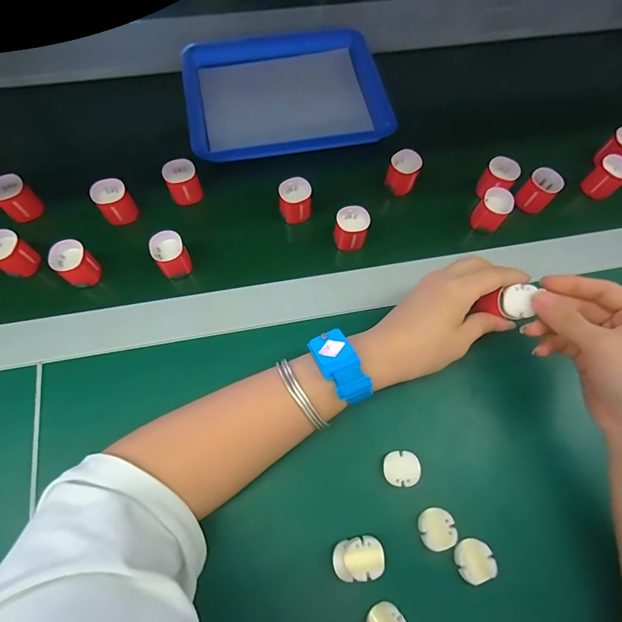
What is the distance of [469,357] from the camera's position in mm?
344

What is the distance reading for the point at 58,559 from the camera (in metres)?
0.18

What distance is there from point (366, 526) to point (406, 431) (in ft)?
0.25

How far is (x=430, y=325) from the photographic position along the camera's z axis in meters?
0.28

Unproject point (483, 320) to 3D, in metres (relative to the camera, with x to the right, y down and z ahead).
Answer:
(0.135, 0.007, 0.307)

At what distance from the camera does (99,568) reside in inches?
6.95

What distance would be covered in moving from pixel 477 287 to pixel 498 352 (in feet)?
0.32

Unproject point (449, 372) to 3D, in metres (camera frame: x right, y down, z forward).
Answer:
(0.119, 0.053, 0.337)

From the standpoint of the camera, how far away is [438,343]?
27.8 cm

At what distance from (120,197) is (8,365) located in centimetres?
17.3

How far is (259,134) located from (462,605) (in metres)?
0.49

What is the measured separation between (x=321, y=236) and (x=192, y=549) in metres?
0.30

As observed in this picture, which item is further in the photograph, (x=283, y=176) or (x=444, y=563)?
(x=283, y=176)

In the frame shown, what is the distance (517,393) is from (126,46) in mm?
1040

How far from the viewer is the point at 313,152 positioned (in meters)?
0.43

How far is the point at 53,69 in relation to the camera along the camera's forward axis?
0.84 metres

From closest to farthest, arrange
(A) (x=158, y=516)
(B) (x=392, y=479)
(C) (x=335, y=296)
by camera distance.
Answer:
(A) (x=158, y=516), (B) (x=392, y=479), (C) (x=335, y=296)

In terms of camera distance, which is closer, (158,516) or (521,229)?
(158,516)

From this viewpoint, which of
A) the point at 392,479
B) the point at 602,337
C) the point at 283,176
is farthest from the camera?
the point at 283,176

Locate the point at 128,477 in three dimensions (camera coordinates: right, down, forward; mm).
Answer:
(-104, 95, 224)

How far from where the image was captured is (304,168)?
43.1 centimetres

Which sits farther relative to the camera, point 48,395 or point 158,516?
point 48,395

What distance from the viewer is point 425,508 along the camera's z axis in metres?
0.29
